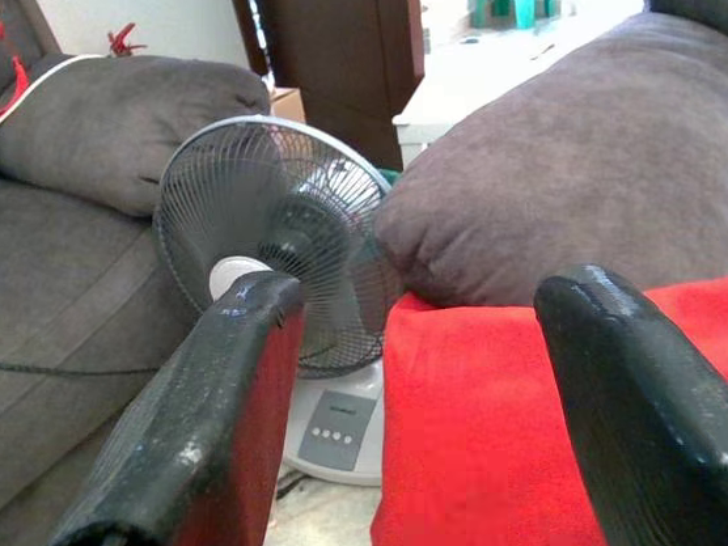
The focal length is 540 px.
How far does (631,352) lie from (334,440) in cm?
81.9

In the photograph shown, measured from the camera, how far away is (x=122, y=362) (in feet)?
2.254

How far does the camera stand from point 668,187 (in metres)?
0.374

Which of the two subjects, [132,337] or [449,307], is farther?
[132,337]

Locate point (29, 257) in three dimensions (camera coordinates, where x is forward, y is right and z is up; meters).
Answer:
(0.665, -0.413, 0.020)

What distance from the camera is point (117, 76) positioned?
787mm

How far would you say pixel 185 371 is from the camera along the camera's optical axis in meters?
0.066

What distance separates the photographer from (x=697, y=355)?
0.067 meters

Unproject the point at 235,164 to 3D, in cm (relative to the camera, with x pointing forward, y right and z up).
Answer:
(57.0, -13.8, 11.7)

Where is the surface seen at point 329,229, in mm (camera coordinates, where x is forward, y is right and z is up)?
(612, -40, 51)

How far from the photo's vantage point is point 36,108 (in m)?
0.852

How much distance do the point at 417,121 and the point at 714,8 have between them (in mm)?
533

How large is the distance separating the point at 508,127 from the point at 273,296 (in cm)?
37.9

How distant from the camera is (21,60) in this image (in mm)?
954

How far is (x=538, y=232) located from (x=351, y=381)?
0.619 m

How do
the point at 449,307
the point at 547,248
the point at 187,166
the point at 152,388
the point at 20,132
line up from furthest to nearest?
1. the point at 20,132
2. the point at 187,166
3. the point at 449,307
4. the point at 547,248
5. the point at 152,388

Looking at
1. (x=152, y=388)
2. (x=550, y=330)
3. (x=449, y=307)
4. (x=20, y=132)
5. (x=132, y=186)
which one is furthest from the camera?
(x=20, y=132)

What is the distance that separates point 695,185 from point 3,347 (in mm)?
698

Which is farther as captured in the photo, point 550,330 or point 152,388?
point 550,330

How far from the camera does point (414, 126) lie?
3.437ft

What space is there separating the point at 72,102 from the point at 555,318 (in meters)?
0.876

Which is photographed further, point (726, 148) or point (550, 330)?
point (726, 148)

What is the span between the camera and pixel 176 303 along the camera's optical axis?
2.382 ft
